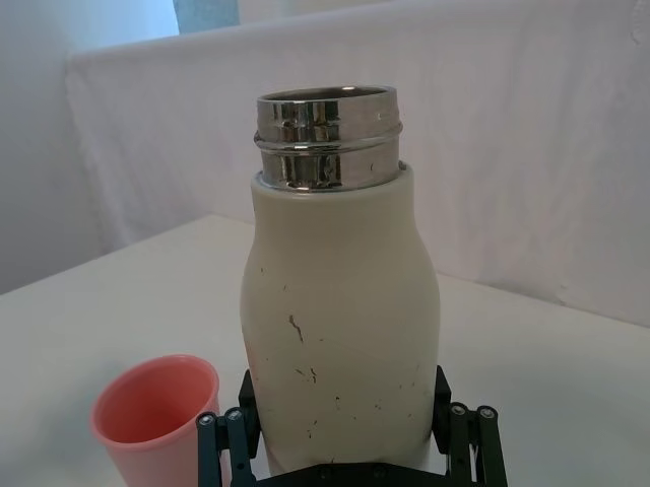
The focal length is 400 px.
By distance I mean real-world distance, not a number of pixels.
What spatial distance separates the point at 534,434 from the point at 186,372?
0.793 feet

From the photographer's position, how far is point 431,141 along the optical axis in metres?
0.43

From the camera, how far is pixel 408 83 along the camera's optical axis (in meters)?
0.42

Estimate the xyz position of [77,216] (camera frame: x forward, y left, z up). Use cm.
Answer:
(89.8, 56.7, 7.6)

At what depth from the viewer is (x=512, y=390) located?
0.32m

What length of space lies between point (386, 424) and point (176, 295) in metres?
0.42

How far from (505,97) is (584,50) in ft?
0.22

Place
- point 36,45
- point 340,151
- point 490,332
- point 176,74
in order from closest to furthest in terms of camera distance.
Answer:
point 340,151 < point 490,332 < point 176,74 < point 36,45

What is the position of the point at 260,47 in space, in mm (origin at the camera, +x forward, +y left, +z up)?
(513, 87, 262)

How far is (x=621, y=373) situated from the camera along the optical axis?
32.6cm

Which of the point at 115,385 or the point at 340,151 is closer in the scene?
the point at 340,151

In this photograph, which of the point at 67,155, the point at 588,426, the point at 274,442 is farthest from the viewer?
the point at 67,155

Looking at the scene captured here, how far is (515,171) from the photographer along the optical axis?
1.279ft

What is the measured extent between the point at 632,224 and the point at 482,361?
178mm

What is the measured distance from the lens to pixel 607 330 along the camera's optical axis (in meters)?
0.38

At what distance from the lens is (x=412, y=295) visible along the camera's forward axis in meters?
0.12

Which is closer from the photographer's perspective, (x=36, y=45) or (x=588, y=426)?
(x=588, y=426)

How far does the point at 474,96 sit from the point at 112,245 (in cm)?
88.7

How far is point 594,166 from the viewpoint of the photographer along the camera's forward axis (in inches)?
13.66

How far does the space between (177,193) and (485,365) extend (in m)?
0.63

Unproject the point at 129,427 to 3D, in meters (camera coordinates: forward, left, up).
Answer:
(0.233, 0.117, -0.105)

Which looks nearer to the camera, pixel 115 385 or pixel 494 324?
pixel 115 385

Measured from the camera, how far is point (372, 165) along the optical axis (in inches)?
4.08
